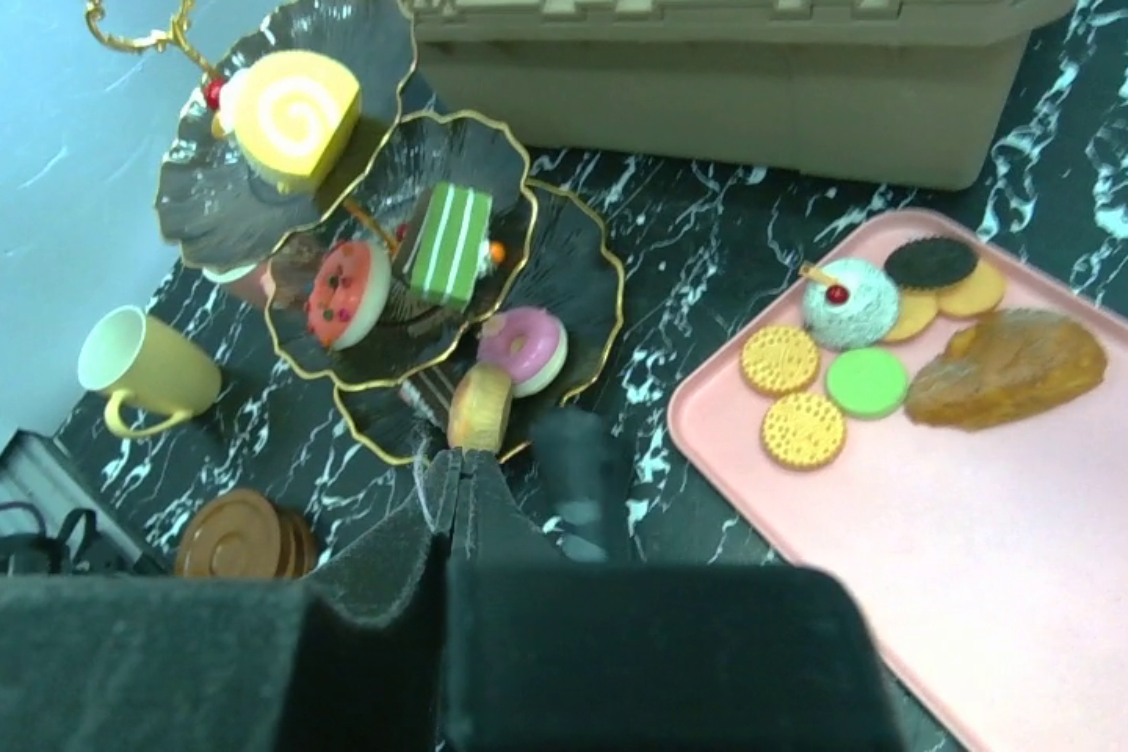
Prompt: Rotate the picture 90 degrees anticlockwise: which edge, bottom or top, is the yellow swirl roll now closer to?
Response: bottom

Prompt: To put the tan toolbox located at x=821, y=86 at the image centre by turning the camera, should the camera turn left or right?
Response: right

Prompt: Sliding the tan toolbox located at x=821, y=86 straight sideways out of the frame, which way is the shorter trip, right or left?
Response: right

